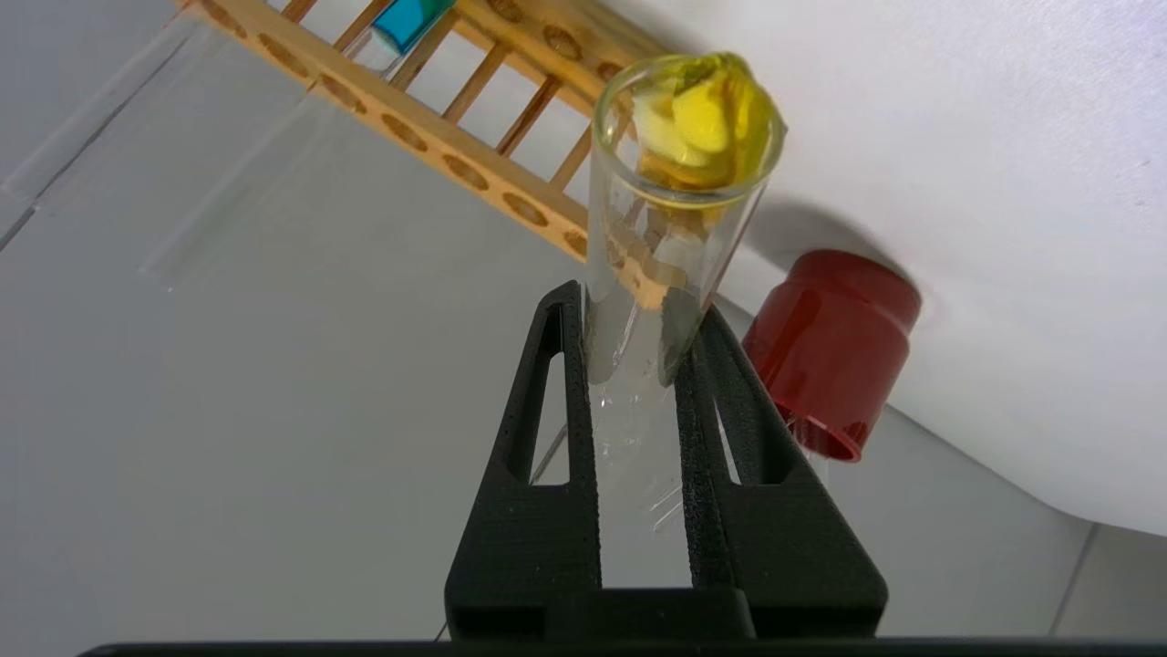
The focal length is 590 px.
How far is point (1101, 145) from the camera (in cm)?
17.5
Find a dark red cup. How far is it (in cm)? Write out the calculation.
Position in the image: (824, 345)
Edges: (757, 315), (895, 380)
Span in the image = √((895 − 757)² + (380 − 315)²) = 153 px
Physical span ≈ 7.5 cm
Distance from the camera = focal length × physical span ÷ span in the image = 590 × 7.5 ÷ 153 = 28.9 cm
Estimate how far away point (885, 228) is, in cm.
26.9
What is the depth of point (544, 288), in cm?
45.4
